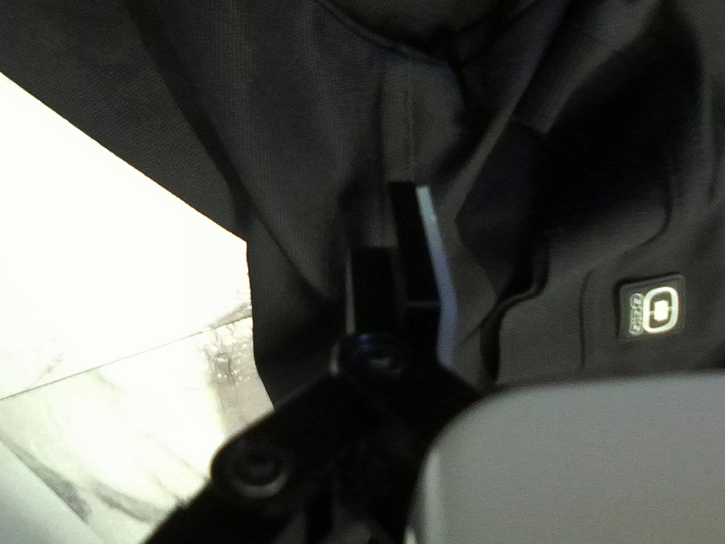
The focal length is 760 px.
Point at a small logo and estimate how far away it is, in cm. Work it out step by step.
Pixel: (652, 306)
Edge pixels: (619, 313), (683, 301)
Size in the image = √((683 - 619)² + (313 - 301)²) = 65 px
Actual size ≈ 2.1 cm
Distance = focal length · actual size / size in the image = 760 · 2.1 / 65 = 24.6 cm
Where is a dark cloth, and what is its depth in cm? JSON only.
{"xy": [320, 10], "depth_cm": 19.0}
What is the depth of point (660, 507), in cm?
6.5
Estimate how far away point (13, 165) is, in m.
0.222
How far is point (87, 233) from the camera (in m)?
0.237
